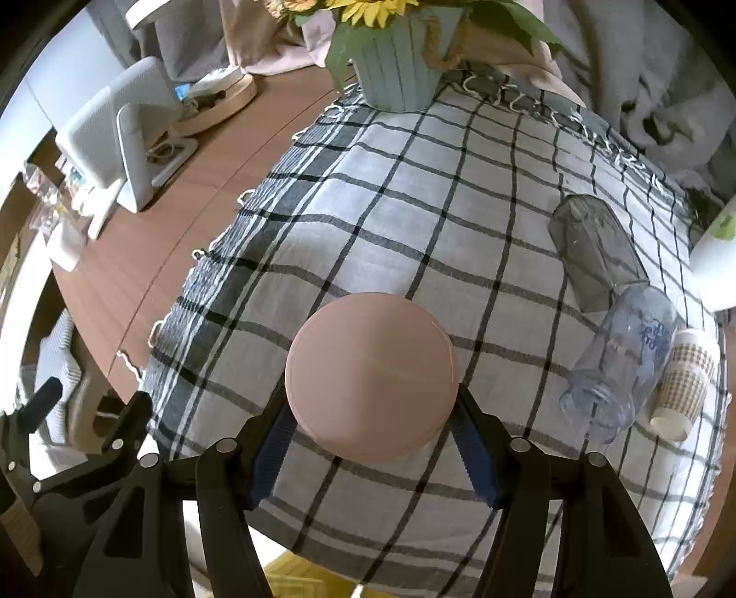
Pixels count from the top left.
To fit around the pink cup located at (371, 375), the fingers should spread 5.6 centimetres.
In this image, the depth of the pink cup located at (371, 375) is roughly 8.9 centimetres.
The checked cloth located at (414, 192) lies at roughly 24.2 centimetres from the camera.
